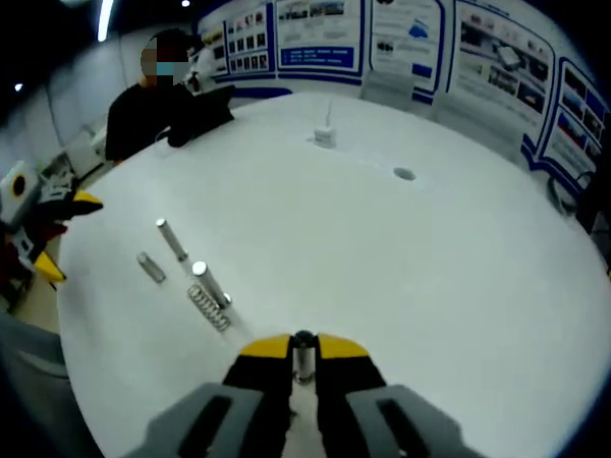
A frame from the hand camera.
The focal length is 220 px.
Q1. Quick one: the spot at pixel (379, 279) nearer the lens than the spot at pixel (406, 340)? Return JSON.
A1. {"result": false}

Q2. Quick one: the spot at pixel (269, 197) nearer the lens than the spot at pixel (455, 253)? Return JSON.
A2. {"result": false}

Q3. Quick one: the spot at pixel (186, 320) nearer the lens than the spot at pixel (446, 79)? Return JSON.
A3. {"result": true}

Q4. Are the camera and the spot at pixel (219, 127) separated by more than 80cm? Return JSON.
A4. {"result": false}

Q5. how far between the spot at pixel (406, 340) and the spot at pixel (455, 253)
[centimetres] Return JSON.
A5. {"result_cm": 13.5}

